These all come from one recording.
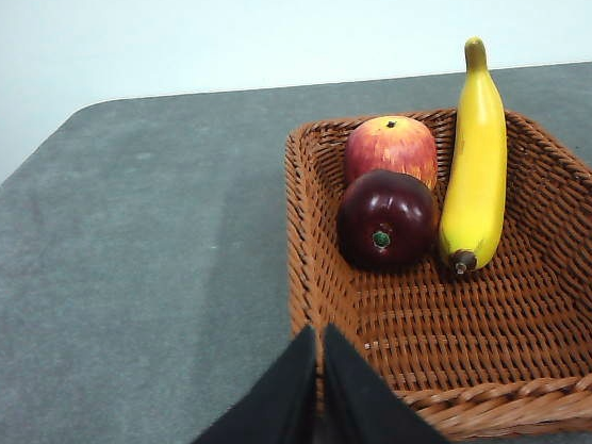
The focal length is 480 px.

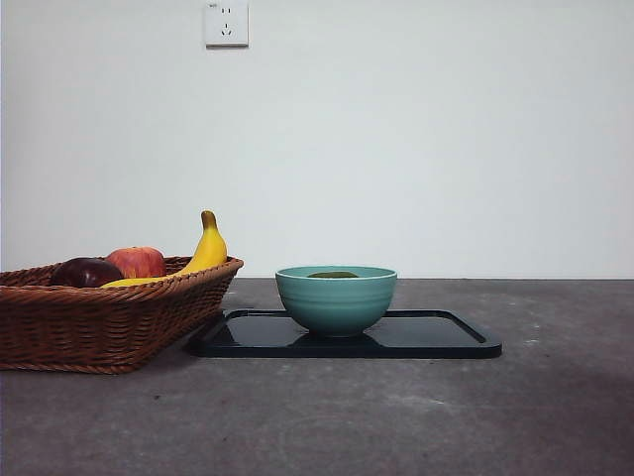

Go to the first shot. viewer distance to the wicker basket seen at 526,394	17.7 centimeters
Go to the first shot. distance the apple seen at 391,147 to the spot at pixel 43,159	40.1 centimeters
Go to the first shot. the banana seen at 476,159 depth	33.5 centimeters
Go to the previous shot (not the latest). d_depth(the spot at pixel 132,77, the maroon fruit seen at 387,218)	40.2 centimeters
